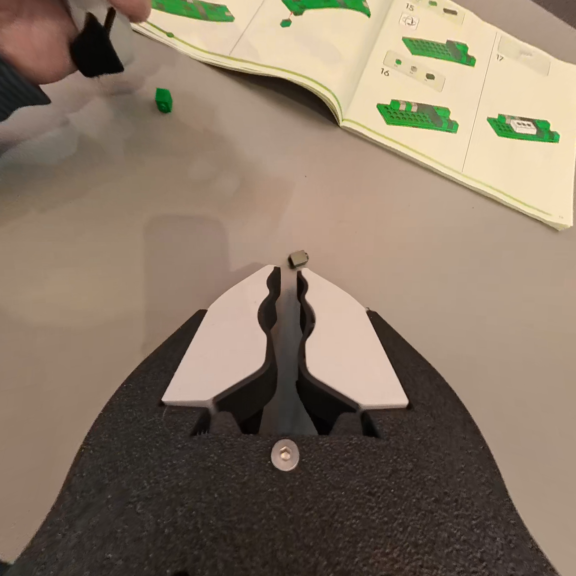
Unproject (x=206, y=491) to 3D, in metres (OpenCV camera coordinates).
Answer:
(-0.015, 0.037, 0.044)

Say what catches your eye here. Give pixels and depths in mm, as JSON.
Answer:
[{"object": "open instruction booklet", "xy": [405, 78], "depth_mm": 199}, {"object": "small dark grey brick", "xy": [298, 258], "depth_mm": 155}, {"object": "grey table", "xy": [124, 193], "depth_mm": 151}, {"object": "small green brick", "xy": [163, 99], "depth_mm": 157}]

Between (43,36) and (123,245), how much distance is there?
10.0cm

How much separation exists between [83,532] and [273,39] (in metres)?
0.26

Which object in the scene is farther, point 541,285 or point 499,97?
point 499,97

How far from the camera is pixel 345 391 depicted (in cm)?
6.6

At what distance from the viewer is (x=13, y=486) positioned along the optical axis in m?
0.12

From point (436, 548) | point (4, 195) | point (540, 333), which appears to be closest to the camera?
point (436, 548)

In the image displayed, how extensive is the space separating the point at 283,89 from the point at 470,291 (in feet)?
0.67

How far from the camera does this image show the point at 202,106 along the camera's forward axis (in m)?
0.17

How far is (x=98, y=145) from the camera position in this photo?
6.04 inches

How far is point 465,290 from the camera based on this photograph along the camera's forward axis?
0.571ft

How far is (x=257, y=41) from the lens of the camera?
0.577 feet

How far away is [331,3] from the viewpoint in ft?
0.60

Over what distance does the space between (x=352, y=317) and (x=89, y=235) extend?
6.18 inches

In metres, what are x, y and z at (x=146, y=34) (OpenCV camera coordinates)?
(-0.100, -0.179, 0.171)

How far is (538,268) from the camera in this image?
0.612ft

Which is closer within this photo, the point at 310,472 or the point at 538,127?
the point at 310,472
